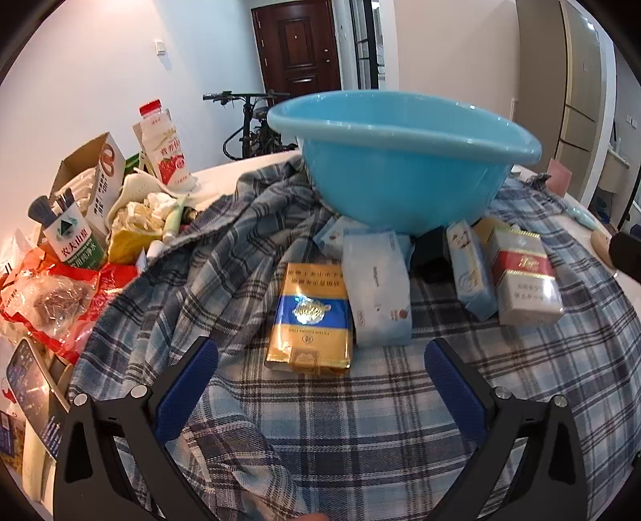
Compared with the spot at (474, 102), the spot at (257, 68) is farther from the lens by 1.452 metres.
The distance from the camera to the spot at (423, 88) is 1.104 metres.
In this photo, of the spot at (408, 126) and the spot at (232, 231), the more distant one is the spot at (408, 126).
